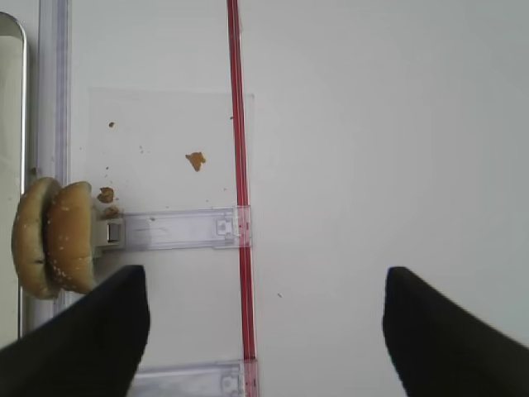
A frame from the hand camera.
Operator: How far should the hand move laterally to line up with the crumb @ column 197, row 159? (in millimetres)
Robot: 63 mm to the left
Operator: 170 mm forward along the gripper axis — would that still leave it short of the crumb @ column 197, row 159? True or false?
Robot: true
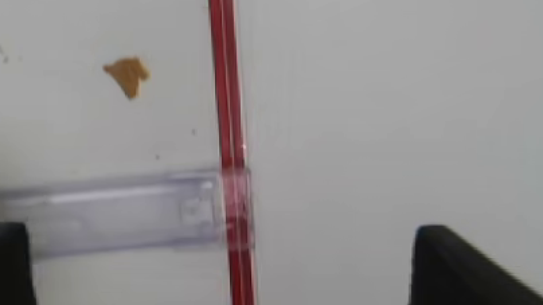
Operator: How far should the hand move laterally to line up with the crumb @ column 128, row 70? (in millimetres)
Robot: 39 mm to the left
Operator: 91 mm forward along the gripper axis — would that still leave it short of the crumb @ column 128, row 70? True or false?
Robot: true
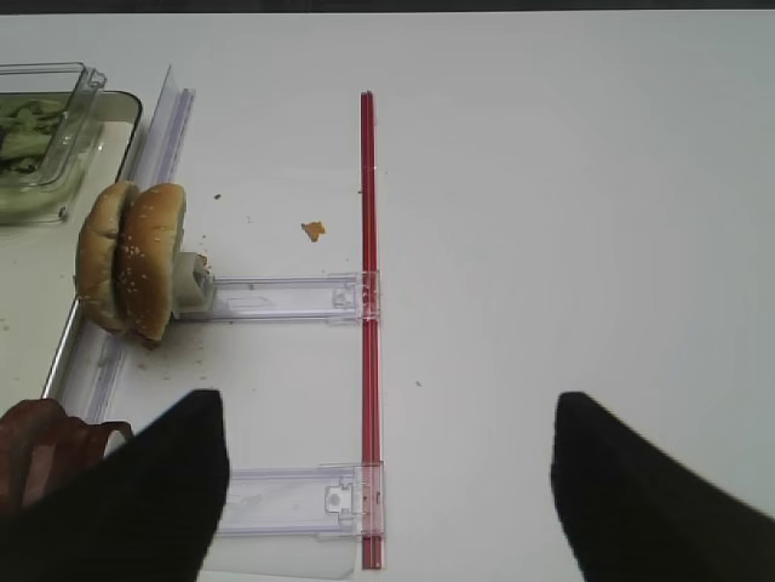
Operator: How far should the hand move laterally to line up with the crumb @ column 313, row 229? (in millimetres)
Robot: 56 mm to the left
Operator: 100 mm forward along the gripper axis — would that still leave it short of the crumb @ column 313, row 229? True or false?
Robot: true
